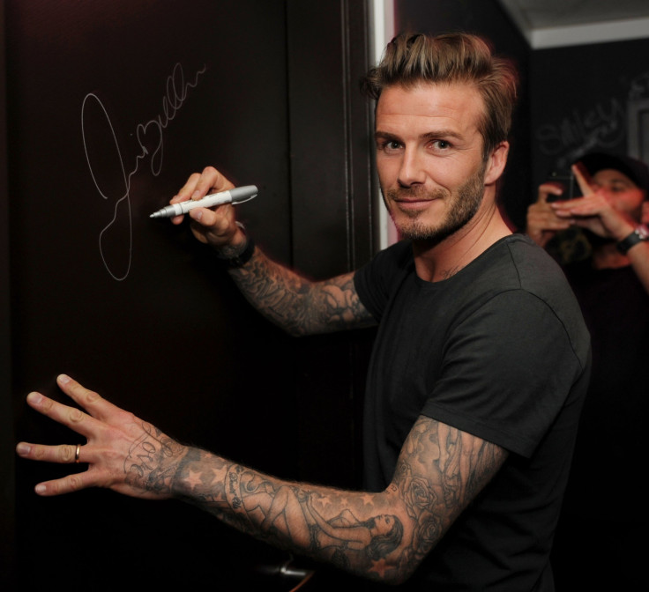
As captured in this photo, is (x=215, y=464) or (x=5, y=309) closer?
(x=5, y=309)

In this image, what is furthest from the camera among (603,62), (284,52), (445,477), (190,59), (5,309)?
(603,62)

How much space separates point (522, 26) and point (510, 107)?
2.21 m

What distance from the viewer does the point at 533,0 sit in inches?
110

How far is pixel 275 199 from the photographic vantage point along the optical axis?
143cm

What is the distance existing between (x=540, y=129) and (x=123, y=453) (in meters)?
2.96

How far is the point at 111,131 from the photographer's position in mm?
892

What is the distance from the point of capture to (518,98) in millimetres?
3037

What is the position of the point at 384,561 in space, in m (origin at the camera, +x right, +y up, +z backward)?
(0.08, -0.34, -0.83)

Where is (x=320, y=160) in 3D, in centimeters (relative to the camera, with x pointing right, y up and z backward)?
(-1, 31, -147)

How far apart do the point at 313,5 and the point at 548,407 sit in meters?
1.02

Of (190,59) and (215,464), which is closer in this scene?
(215,464)

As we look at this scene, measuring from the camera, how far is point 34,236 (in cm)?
75

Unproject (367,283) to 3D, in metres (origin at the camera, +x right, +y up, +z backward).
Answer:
(0.09, 0.03, -1.36)

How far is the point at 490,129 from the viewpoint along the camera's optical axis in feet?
3.55

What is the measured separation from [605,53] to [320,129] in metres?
2.29

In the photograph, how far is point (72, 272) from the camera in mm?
818

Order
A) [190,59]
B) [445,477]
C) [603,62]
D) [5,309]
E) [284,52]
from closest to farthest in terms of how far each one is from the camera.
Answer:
[5,309] < [445,477] < [190,59] < [284,52] < [603,62]

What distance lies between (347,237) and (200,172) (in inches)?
17.8

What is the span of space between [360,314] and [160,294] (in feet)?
1.61

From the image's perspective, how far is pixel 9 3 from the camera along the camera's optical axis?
0.71m

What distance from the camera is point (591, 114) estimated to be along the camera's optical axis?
317 centimetres

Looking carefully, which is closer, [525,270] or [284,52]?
[525,270]
